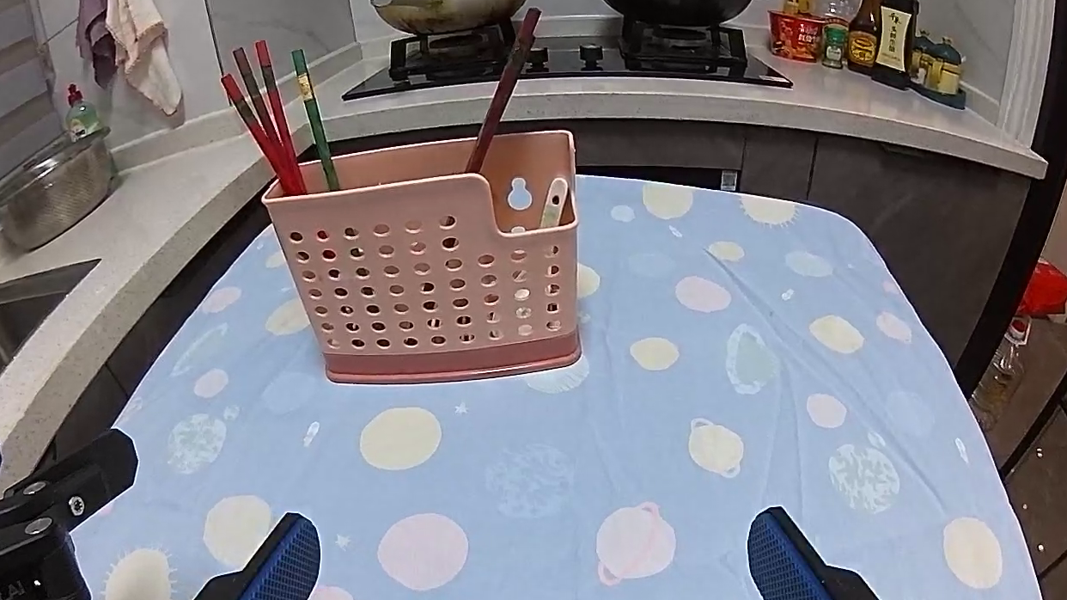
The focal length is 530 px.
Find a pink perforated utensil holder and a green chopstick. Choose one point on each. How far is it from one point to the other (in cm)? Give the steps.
Pink perforated utensil holder: pixel (414, 275), depth ≈ 30.5 cm
Green chopstick: pixel (328, 174), depth ≈ 31.1 cm
Offset across the image ≈ 9.5 cm
Depth offset = 31.1 - 30.5 = 0.6 cm
Total distance = √(offset across the image² + depth offset²) = √(9.5² + 0.6²) = 9.5 cm
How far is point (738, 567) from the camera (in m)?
0.25
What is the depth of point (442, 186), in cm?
26.5
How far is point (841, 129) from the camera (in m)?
0.65
